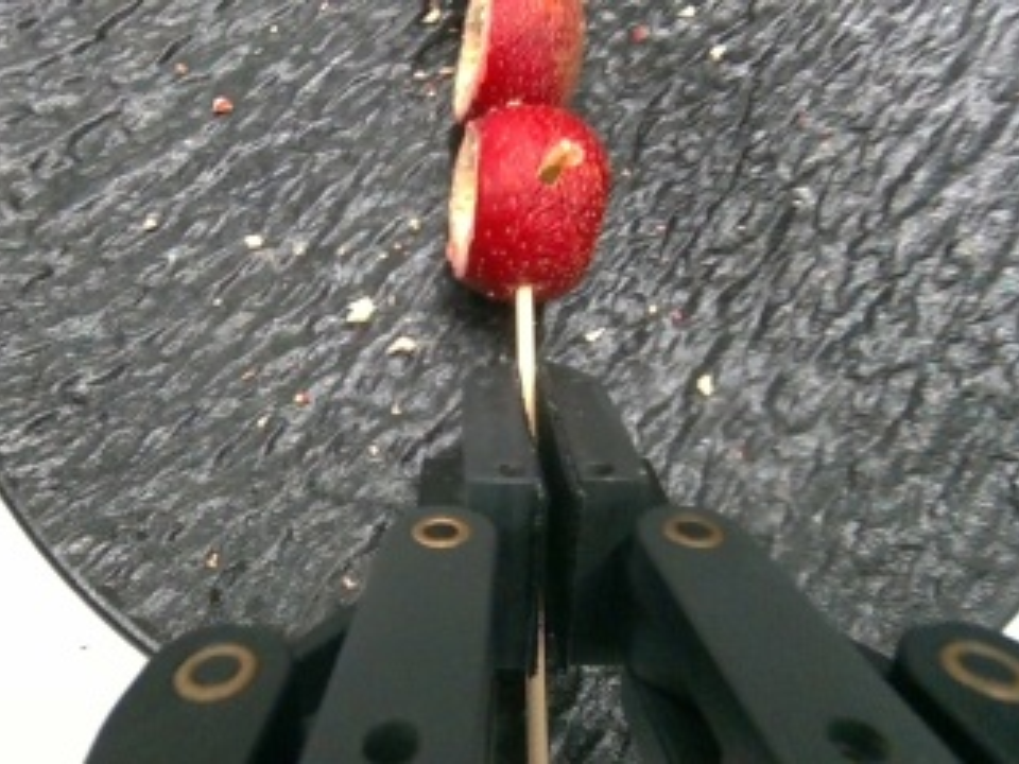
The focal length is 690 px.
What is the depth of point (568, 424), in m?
0.086
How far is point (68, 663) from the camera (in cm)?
10.9
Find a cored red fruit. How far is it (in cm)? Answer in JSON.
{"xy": [533, 167], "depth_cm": 8.9}
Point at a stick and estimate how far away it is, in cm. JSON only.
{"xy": [527, 354], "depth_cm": 10.0}
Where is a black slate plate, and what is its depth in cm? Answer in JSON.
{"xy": [861, 262], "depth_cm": 12.9}
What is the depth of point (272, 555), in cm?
10.0
